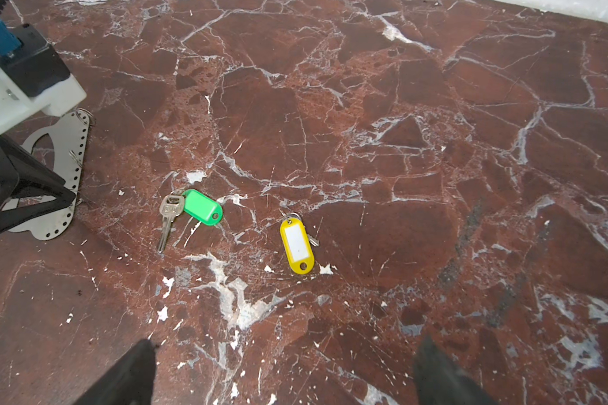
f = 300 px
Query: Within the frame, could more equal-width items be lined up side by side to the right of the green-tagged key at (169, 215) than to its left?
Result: Yes
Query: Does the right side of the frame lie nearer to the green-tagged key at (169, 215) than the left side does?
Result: No
